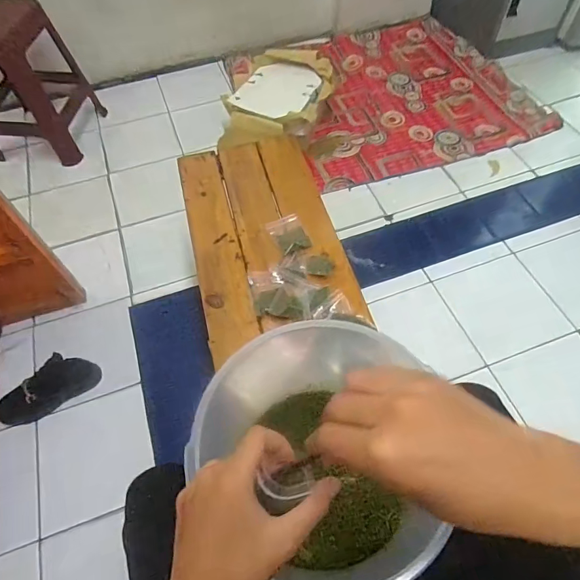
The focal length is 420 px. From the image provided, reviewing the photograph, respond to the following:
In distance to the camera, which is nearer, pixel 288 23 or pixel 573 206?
pixel 573 206

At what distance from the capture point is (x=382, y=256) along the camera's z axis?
1.415 metres

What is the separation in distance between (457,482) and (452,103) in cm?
196.0

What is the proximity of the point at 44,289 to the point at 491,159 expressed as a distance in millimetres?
1686

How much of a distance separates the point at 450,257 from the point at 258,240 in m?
0.912

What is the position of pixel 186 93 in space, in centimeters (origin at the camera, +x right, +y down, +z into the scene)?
(-48.5, -91.9, 195.9)

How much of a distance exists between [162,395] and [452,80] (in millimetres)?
1866

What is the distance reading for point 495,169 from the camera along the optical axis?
1652 mm

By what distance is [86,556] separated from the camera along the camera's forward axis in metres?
1.022

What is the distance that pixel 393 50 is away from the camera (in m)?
2.164

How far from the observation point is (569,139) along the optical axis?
1704 mm

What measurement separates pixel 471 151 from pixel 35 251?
5.244ft

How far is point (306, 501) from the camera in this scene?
0.325m

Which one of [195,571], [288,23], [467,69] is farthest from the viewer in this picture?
[288,23]

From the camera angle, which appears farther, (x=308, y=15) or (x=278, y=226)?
(x=308, y=15)

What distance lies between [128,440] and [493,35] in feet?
7.953

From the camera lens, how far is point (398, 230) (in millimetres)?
1454

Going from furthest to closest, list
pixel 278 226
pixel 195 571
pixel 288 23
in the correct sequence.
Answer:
pixel 288 23 → pixel 278 226 → pixel 195 571

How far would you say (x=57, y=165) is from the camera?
176.5cm

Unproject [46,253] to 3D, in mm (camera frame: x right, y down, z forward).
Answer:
(-674, -102, 1160)

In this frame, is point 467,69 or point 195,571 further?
point 467,69

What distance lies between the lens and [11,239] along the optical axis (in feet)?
3.521

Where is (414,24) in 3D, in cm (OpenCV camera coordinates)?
(67.0, -142.5, 225.3)
